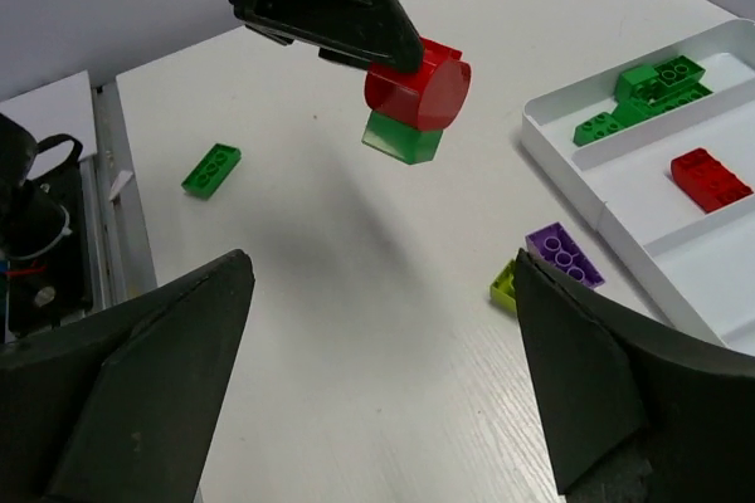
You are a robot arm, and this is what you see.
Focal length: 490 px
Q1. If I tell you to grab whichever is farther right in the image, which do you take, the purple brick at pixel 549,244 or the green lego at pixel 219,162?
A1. the purple brick

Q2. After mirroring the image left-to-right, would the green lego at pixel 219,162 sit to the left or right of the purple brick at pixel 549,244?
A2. right

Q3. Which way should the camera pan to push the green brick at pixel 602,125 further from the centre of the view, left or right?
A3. left

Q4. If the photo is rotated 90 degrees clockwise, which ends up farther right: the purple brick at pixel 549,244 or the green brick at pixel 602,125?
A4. the green brick

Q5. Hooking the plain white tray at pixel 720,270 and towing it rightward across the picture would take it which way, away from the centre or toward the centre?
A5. away from the centre

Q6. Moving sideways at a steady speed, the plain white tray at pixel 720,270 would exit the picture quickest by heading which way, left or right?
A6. right

